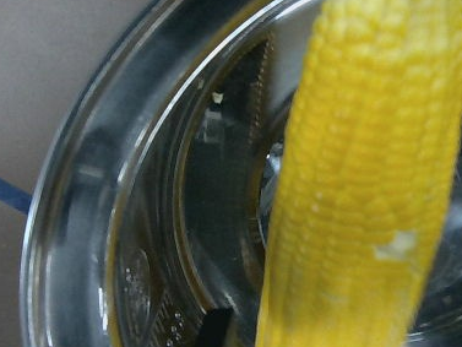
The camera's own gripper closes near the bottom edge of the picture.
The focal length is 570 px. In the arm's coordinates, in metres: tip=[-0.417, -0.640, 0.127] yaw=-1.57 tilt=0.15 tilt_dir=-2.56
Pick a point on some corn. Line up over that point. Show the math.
Corn: at (360, 201)
Spot straight below the gripper: (348, 328)
Gap right in the picture ≈ 0.001 m
Gap up in the picture ≈ 0.042 m
Picture right, in the arm's axes = (cos(yaw), sin(yaw)) = (cos(-1.57), sin(-1.57)) = (0.001, -1.000)
Picture up, in the arm's axes = (-sin(yaw), cos(yaw)) = (1.000, 0.001)
Move = gap right · picture right + gap up · picture up = 0.001 · (0.001, -1.000) + 0.042 · (1.000, 0.001) = (0.042, -0.001) m
Goal = tip + move = (-0.417, -0.640) + (0.042, -0.001) = (-0.375, -0.641) m
Distance to move = √(0.042² + (-0.001)²) = 0.042 m
Lined up to begin with (within 0.02 m)? 0.042 ≥ 0.02, so no
